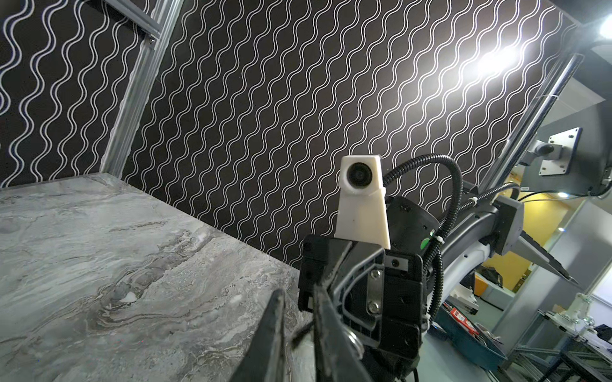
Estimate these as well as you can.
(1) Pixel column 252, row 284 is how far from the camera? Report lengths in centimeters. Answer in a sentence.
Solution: The distance from the camera to pixel column 252, row 284 is 50.0 centimeters.
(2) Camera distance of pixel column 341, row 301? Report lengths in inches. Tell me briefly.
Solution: The depth of pixel column 341, row 301 is 4.7 inches.
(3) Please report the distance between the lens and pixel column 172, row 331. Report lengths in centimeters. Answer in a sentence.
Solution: From the lens, pixel column 172, row 331 is about 32.5 centimeters away.
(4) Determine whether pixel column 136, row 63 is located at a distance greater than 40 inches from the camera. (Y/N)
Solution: N
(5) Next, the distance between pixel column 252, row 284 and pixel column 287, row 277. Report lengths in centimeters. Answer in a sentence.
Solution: In the real scene, pixel column 252, row 284 and pixel column 287, row 277 are separated by 12.0 centimeters, point to point.
